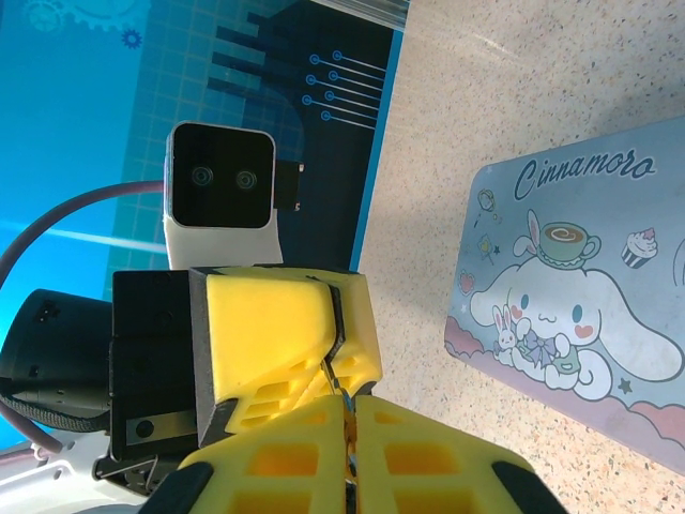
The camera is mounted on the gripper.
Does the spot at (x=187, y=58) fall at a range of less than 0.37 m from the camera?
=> no
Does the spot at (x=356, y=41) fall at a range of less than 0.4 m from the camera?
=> no
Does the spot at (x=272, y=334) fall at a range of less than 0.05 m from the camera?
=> no
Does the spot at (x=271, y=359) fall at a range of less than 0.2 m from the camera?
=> yes
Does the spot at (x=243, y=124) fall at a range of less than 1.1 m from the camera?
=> yes
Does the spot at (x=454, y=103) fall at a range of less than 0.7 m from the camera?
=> yes
